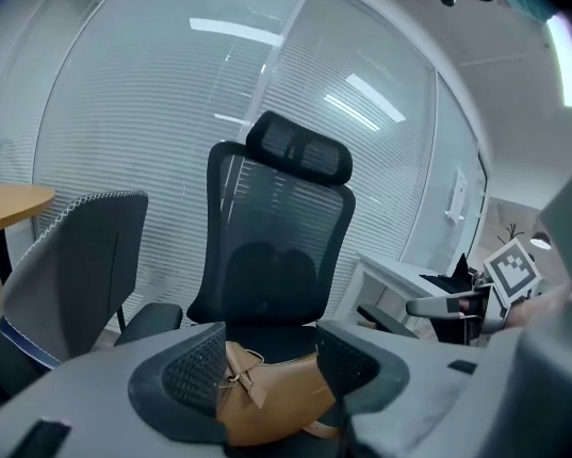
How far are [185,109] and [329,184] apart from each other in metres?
0.59

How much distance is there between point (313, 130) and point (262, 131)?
289mm

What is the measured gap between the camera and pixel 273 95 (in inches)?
20.86

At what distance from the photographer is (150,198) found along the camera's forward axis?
0.47 metres

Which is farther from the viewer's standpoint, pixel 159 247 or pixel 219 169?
pixel 159 247

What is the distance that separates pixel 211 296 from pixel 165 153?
1.687ft

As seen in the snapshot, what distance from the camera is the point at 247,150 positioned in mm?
442

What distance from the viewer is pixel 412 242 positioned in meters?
0.96

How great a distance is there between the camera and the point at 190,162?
19.65 inches

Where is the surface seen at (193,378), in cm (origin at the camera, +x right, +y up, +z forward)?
(-4.1, -6.7, 4.8)

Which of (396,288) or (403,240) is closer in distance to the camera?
(396,288)

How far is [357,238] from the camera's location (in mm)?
783

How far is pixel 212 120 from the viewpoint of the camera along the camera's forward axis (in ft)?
1.61

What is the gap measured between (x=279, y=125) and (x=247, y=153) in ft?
0.45

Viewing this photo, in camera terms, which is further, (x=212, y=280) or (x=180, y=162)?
(x=180, y=162)

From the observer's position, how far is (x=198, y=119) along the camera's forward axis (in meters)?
0.47

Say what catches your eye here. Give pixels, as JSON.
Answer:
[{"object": "bag", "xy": [270, 398]}]

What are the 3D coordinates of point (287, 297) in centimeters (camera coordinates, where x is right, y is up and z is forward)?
(0.5, -22.8, 50.5)
